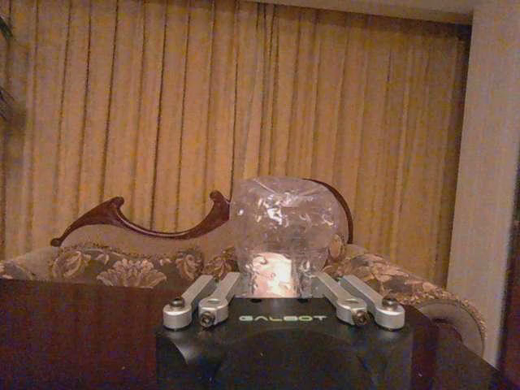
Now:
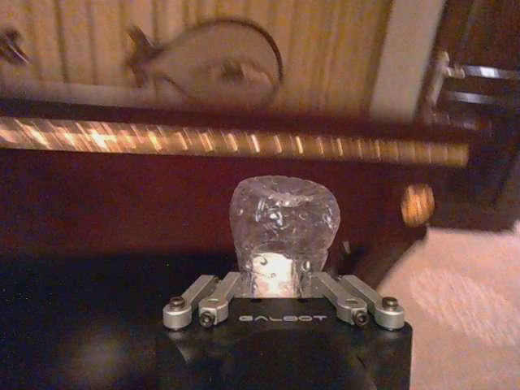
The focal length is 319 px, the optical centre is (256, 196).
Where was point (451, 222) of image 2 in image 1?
out of view
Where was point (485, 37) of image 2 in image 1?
out of view
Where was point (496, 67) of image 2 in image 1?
out of view
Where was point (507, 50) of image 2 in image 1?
out of view
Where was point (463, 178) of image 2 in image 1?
out of view
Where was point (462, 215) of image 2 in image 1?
out of view
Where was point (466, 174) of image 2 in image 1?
out of view
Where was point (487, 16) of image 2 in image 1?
out of view
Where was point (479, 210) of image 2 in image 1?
out of view
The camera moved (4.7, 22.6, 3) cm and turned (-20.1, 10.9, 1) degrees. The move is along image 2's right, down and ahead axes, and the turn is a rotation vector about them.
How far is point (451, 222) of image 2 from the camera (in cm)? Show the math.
Match in image 1: out of view, so can't triangulate
Estimated depth: about 188.0 cm
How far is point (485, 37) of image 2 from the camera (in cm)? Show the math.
Match in image 1: out of view, so can't triangulate
Estimated depth: about 149.8 cm
